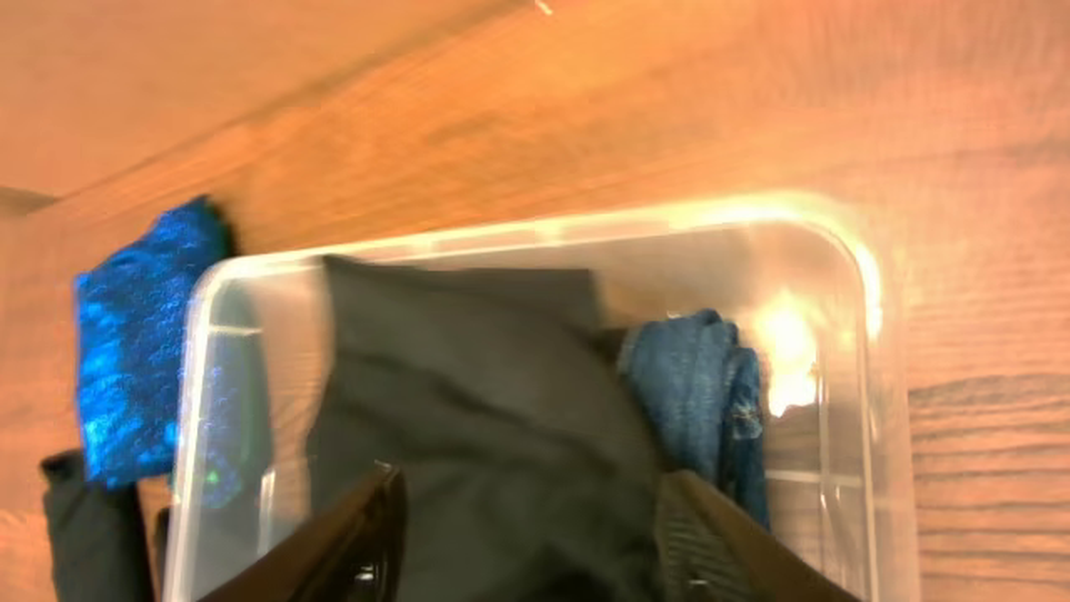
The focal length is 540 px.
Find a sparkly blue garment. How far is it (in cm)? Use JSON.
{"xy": [136, 291], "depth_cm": 43.6}
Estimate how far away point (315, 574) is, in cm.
6.0
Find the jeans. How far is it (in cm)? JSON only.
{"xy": [689, 370], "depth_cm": 20.2}
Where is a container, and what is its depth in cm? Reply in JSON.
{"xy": [766, 258], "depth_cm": 15.2}
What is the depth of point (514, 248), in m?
0.173
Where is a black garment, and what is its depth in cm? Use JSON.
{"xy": [102, 571], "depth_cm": 46.1}
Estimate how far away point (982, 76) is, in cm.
23.1
